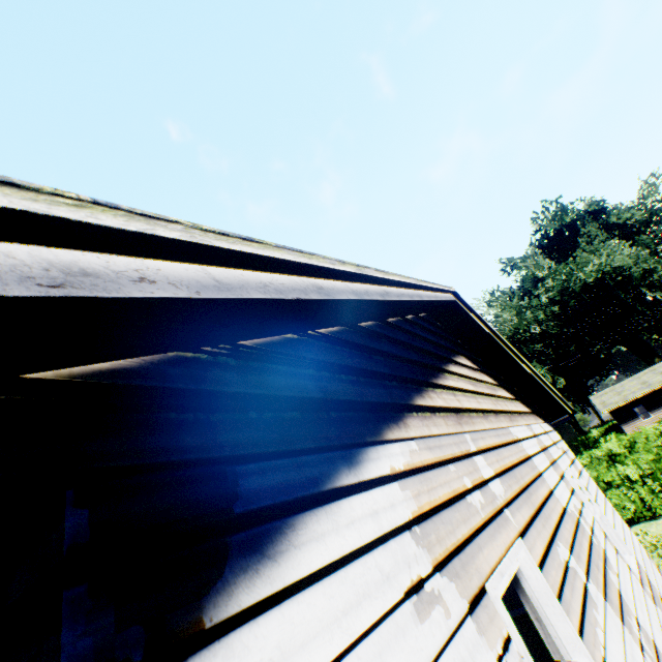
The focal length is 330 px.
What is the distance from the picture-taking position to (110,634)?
2.56 ft

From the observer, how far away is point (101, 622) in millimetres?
783

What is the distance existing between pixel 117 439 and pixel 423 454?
2.06 metres

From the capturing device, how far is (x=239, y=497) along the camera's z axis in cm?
122

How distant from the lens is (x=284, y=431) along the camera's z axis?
159cm

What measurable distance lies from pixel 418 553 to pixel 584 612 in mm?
2355

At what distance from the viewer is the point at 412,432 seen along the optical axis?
101 inches

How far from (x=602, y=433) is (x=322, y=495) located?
6448 centimetres

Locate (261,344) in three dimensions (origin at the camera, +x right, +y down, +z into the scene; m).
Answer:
(-0.40, 0.08, 1.88)

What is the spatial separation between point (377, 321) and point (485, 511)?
1969mm

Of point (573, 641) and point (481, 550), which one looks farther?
point (573, 641)

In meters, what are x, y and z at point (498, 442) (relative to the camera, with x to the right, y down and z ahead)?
(2.07, 1.38, 4.10)

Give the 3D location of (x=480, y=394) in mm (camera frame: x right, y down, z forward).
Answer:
(2253, 959, 4988)

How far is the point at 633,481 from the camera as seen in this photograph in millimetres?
14039

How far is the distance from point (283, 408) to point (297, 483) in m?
0.38

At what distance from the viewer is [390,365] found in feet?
10.2

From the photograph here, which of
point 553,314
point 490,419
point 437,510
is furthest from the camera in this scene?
point 553,314

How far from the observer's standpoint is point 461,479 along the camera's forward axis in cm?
269

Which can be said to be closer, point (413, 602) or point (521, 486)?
point (413, 602)

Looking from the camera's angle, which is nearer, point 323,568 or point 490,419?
point 323,568

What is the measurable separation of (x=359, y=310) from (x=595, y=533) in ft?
17.1

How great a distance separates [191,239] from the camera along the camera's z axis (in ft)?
3.00

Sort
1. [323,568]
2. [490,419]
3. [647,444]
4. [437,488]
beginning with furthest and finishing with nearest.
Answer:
[647,444]
[490,419]
[437,488]
[323,568]
